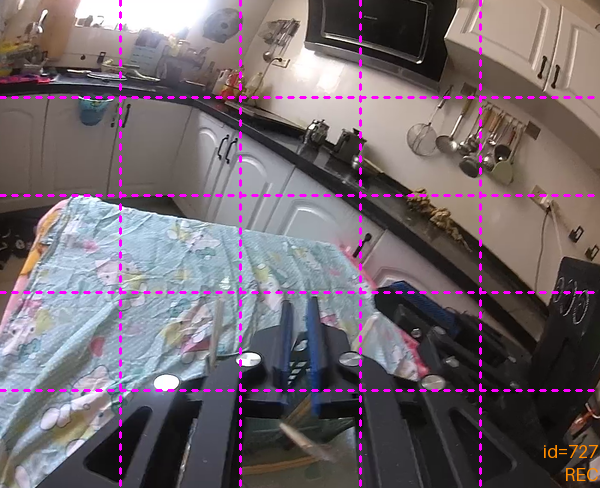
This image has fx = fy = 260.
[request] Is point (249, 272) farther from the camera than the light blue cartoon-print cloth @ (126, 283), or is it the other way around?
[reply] point (249, 272)
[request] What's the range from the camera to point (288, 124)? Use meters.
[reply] roughly 1.210 m
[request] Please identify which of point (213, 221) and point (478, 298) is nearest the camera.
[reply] point (478, 298)
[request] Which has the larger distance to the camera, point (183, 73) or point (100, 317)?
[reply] point (183, 73)
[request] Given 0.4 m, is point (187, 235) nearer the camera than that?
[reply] no
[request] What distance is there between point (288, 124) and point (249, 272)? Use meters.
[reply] roughly 0.953 m
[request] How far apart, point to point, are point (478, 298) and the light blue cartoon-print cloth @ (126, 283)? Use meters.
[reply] roughly 0.800 m
